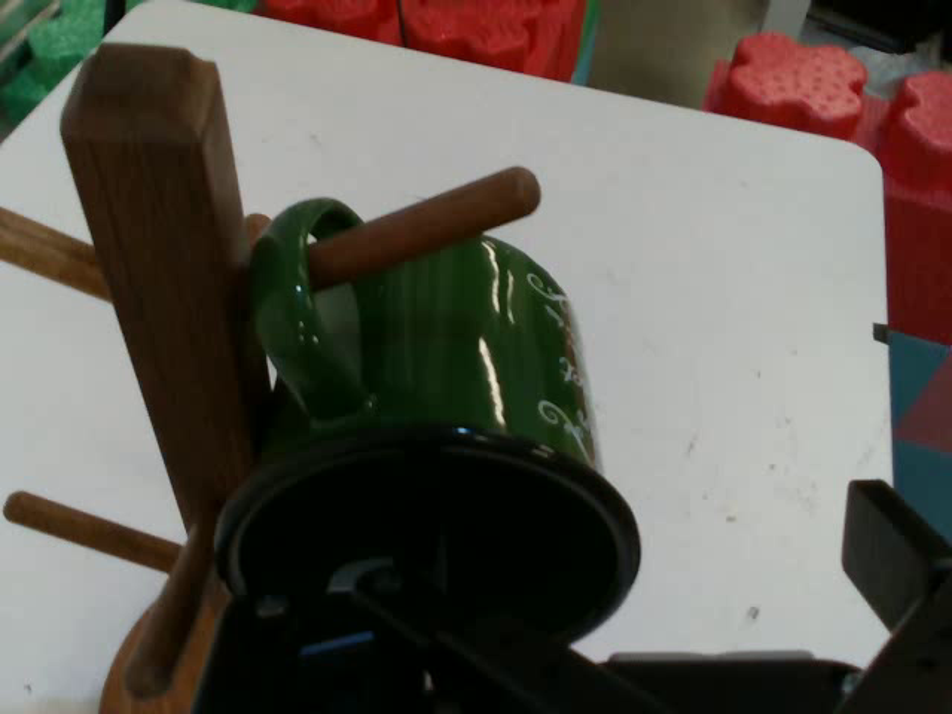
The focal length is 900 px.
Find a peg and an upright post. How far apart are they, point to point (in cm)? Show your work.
Peg: pixel (423, 228), depth ~ 16.0 cm
Upright post: pixel (165, 253), depth ~ 15.6 cm
Difference across the image ~ 4.4 cm
Depth difference = 16.0 - 15.6 = 0.4 cm
Distance = sqrt(difference across the image**2 + depth difference**2) = sqrt(4.4**2 + 0.4**2) = 4.4 cm
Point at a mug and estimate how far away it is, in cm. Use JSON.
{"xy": [448, 374], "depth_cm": 17.8}
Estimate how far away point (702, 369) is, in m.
0.528
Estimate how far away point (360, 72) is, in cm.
70.5
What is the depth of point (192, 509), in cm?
21.6
